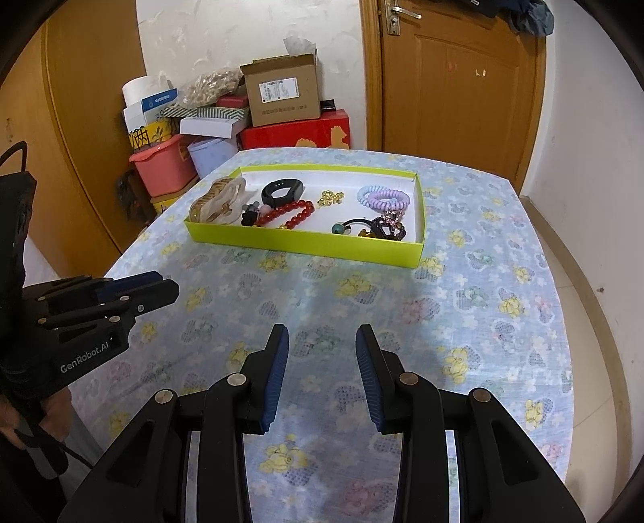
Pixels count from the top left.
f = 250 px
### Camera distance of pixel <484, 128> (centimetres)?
Depth: 80.6 centimetres.

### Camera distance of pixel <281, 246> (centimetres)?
Depth: 25.6 centimetres.

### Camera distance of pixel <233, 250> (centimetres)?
Depth: 27.6 centimetres.

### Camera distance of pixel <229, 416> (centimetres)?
Depth: 6.0 centimetres.

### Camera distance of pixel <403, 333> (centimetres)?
Depth: 18.8 centimetres.

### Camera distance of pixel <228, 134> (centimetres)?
Depth: 68.7 centimetres.

